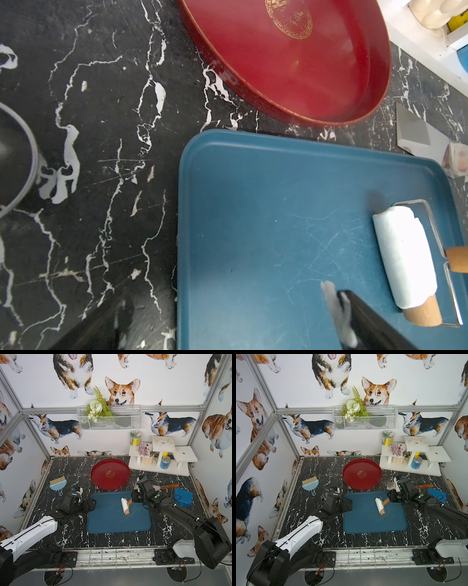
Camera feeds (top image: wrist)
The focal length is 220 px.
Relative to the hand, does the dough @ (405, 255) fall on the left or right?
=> right
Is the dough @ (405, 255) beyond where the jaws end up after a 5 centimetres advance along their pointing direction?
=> yes
